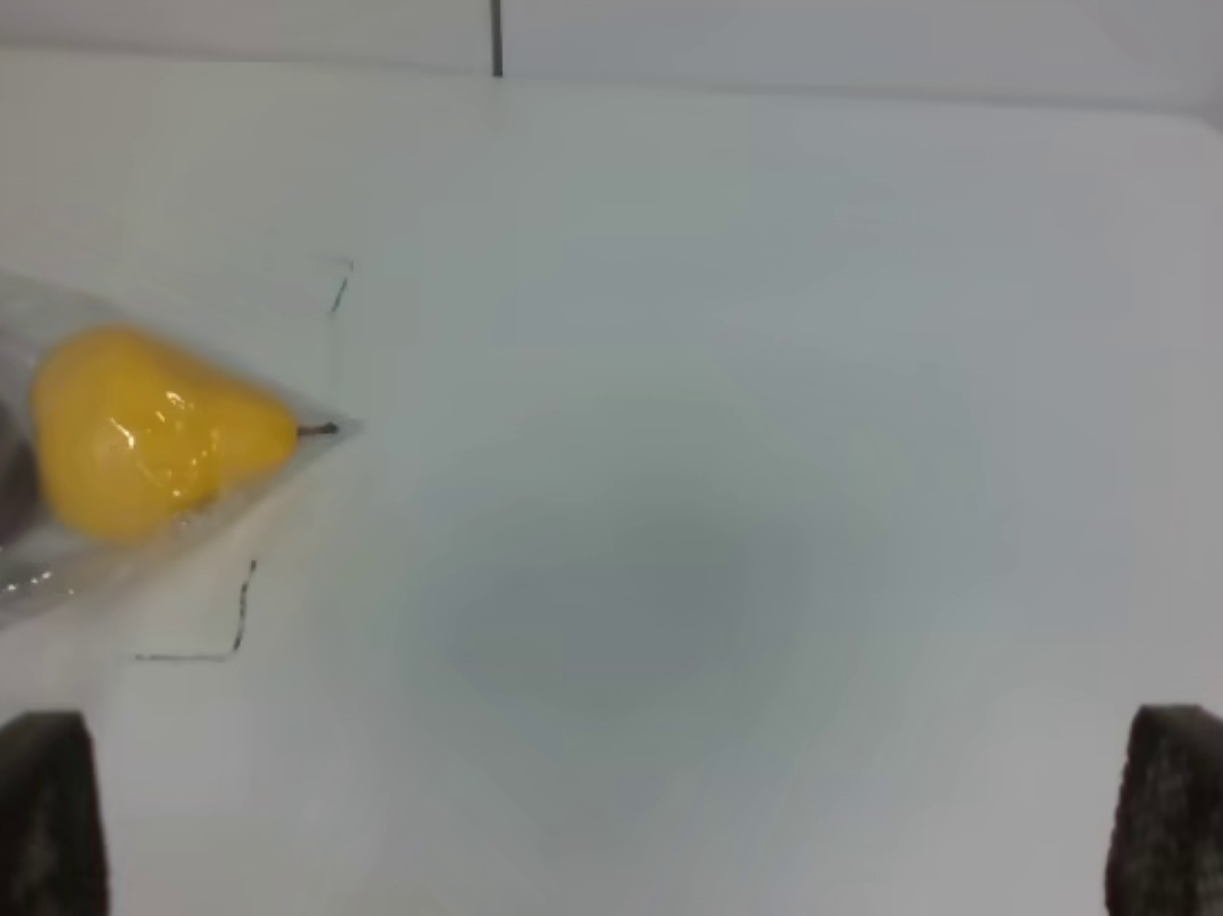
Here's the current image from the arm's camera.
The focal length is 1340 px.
Input: Find the true width of the pear seen at 143,432. Answer in centimetres.
Output: 7.5
Input: At what distance from the camera does the pear seen at 143,432 appear? Answer in centimetres.
Output: 47.3
